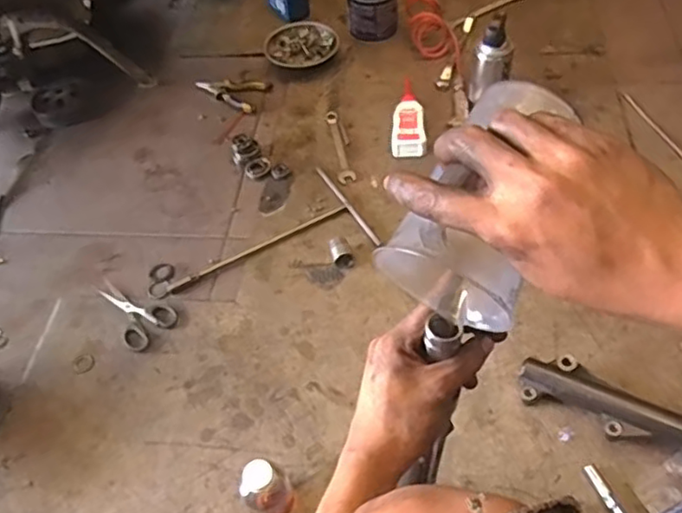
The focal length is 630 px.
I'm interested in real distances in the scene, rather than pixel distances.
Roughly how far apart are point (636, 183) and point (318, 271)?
0.699 meters

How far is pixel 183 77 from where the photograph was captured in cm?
132.7

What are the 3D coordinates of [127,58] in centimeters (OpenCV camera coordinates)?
(-43.9, -40.7, 129.5)

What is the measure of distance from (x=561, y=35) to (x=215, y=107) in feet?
2.543

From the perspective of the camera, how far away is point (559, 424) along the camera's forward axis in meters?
0.788

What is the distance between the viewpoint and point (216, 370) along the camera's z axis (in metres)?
0.870

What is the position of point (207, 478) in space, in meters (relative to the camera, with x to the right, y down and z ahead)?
(-0.165, 0.274, 0.776)

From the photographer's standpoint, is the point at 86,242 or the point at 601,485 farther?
the point at 86,242

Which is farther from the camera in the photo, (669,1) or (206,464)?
(669,1)

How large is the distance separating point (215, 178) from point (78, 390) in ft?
1.429

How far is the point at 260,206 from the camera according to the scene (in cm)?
106.8

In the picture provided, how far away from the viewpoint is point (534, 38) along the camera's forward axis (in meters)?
1.333

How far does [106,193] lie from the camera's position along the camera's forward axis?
111.5 centimetres

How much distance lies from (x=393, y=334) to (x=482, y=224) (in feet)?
0.545

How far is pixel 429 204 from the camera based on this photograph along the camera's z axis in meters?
0.316

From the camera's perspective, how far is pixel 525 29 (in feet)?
4.380

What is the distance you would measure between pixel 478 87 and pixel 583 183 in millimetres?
933

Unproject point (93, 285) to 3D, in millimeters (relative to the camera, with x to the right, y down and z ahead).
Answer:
(-387, 45, 985)

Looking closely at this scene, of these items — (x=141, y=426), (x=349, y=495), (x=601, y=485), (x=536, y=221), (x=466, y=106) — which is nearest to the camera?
(x=536, y=221)

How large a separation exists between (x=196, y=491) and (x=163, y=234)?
1.447 ft

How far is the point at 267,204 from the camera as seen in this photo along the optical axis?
3.511 feet

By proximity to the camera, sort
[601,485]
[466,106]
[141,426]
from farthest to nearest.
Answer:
[466,106] > [141,426] > [601,485]
